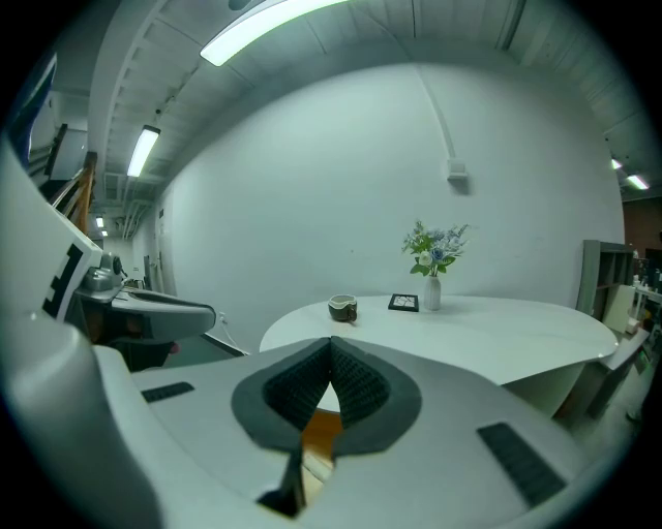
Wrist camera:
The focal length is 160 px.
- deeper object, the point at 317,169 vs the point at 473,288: the point at 317,169
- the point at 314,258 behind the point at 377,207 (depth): 14.0 cm
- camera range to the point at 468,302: 52.1 cm
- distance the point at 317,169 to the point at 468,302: 98.0 cm
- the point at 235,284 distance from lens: 112.7 cm
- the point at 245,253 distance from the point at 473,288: 138.1 cm
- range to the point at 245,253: 104.3 cm
